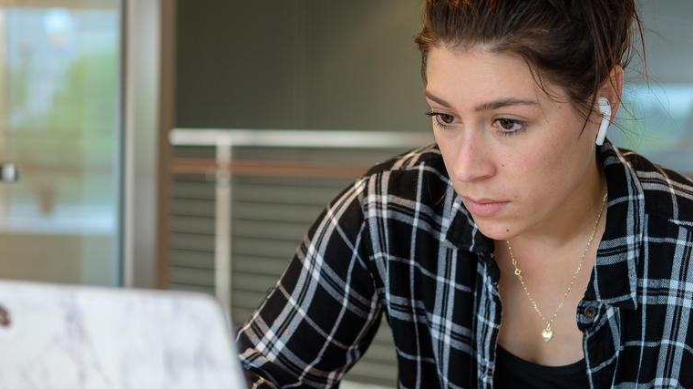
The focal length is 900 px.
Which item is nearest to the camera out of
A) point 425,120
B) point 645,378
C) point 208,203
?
point 645,378

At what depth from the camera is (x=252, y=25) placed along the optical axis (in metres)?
3.56

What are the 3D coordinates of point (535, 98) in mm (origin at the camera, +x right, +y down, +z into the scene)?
(197, -100, 930)

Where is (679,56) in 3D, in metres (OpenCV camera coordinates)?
(0.84, -0.35, 2.25)

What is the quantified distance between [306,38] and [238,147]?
805mm

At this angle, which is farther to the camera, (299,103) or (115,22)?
(299,103)

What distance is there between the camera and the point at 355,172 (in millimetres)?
3093

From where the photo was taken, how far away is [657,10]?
2210 mm

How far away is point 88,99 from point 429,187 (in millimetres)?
1374

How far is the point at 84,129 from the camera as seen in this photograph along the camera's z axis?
2306mm

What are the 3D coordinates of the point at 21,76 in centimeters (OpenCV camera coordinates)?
(-74, -27, 208)

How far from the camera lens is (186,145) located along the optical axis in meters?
4.05

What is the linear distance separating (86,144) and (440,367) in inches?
56.7

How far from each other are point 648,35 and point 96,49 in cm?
138

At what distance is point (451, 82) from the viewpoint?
3.08ft

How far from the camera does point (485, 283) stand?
1137 millimetres

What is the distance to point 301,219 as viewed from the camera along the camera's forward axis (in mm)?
3715

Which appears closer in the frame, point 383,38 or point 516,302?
point 516,302

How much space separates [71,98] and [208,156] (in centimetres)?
179

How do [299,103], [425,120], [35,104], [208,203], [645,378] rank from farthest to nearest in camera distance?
[208,203], [299,103], [425,120], [35,104], [645,378]

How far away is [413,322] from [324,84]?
210 cm

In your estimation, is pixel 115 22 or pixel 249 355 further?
pixel 115 22

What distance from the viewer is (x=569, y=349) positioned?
1.10m
